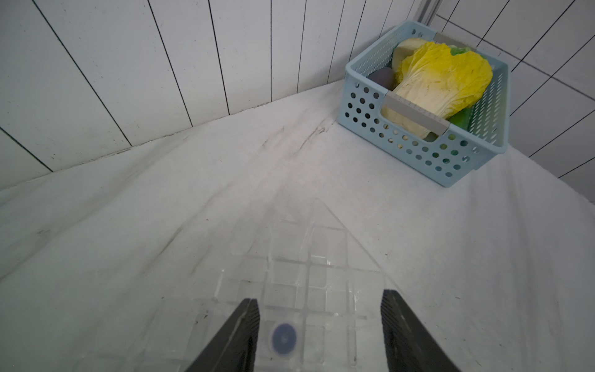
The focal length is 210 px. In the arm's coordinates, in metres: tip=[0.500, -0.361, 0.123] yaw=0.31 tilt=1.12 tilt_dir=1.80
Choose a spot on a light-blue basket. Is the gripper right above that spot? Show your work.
Light-blue basket: at (461, 150)
Spot straight below the gripper: (287, 327)
Offset right in the image ≈ 0.188 m
Offset up in the image ≈ 0.162 m
Image right, in the arm's axes = (cos(yaw), sin(yaw)) = (cos(0.31), sin(0.31)) = (0.952, 0.305)
Image up, in the arm's axes = (-sin(yaw), cos(yaw)) = (-0.305, 0.952)
Move = offset right × image right + offset up × image up = 0.188 × (0.952, 0.305) + 0.162 × (-0.305, 0.952) = (0.130, 0.212) m
New position = tip + move = (0.500, -0.361) + (0.130, 0.212) = (0.630, -0.149) m
Distance to move = √(0.130² + 0.212²) = 0.249 m
Lined up (within 0.02 m)? 0.249 ≥ 0.02, so no
